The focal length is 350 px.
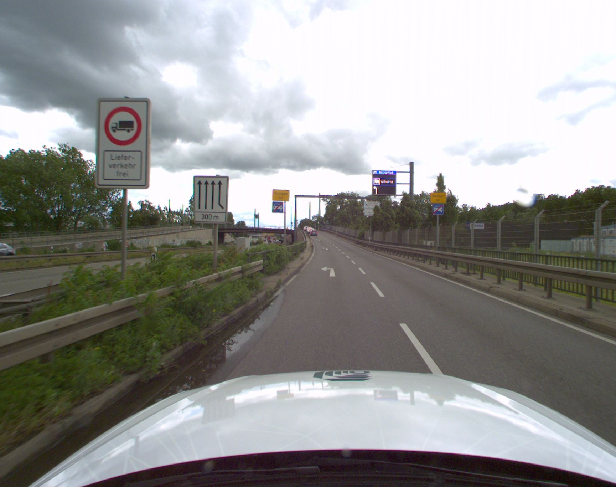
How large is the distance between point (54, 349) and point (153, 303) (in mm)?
1110

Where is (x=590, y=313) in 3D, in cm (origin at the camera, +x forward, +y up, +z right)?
(617, -133, 543)

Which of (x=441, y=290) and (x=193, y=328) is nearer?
(x=193, y=328)

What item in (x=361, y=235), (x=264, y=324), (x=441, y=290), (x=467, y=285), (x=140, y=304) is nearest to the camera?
(x=140, y=304)

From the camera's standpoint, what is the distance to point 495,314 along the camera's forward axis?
22.6 feet

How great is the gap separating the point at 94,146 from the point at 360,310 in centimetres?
557

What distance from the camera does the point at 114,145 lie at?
17.7ft

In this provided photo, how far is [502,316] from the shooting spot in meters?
6.69

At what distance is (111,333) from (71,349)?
0.45 metres

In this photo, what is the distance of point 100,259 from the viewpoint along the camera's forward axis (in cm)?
2806

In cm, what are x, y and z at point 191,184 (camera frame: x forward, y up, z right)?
(1215, 199, -388)

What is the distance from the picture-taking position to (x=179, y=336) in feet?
16.1

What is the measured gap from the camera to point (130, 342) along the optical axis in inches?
168

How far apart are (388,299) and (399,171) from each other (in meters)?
27.0

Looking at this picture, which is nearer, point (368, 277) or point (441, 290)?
point (441, 290)

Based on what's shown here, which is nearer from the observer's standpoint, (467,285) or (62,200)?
(467,285)

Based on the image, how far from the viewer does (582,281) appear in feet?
21.5

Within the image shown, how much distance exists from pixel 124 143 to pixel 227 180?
28.8ft

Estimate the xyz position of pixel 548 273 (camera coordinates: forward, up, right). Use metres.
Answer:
(7.76, -0.71, 5.75)

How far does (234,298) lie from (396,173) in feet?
93.6

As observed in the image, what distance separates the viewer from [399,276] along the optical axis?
46.7 feet

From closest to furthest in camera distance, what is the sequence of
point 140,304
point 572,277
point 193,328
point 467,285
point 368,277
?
point 140,304 < point 193,328 < point 572,277 < point 467,285 < point 368,277

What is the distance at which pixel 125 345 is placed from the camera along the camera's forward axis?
4.21 meters
